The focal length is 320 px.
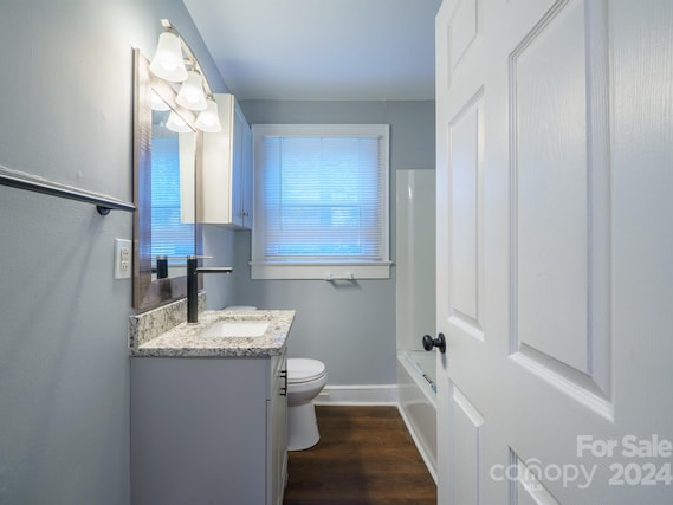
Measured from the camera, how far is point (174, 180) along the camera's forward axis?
1.38 metres

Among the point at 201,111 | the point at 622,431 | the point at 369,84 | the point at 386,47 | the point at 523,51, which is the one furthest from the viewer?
the point at 369,84

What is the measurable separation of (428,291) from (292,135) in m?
1.65

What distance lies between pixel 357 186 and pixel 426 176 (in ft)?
1.79

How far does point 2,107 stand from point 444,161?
110 centimetres

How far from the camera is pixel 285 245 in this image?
252 centimetres

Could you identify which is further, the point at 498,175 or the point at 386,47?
the point at 386,47

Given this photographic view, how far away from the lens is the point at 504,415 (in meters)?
0.67

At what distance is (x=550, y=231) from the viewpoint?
55cm

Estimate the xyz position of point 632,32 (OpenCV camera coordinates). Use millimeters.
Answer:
(356, -267, 406)

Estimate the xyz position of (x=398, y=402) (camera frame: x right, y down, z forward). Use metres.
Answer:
(0.47, 1.17, 2.51)

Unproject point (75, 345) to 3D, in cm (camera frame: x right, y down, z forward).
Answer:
(-68, 24, 79)

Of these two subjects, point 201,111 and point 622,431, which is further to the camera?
point 201,111

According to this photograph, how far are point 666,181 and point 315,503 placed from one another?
1.79 m

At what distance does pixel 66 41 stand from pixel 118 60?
0.81 ft

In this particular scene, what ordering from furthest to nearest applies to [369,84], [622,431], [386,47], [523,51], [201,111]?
[369,84] → [386,47] → [201,111] → [523,51] → [622,431]

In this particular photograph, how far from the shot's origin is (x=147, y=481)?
3.38 ft

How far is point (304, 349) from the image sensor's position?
99.2 inches

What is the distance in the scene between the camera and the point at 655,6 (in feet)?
1.24

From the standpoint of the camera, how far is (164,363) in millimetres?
1051

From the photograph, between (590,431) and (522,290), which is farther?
(522,290)

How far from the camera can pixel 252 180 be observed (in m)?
2.46

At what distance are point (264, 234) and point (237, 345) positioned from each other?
1.53m
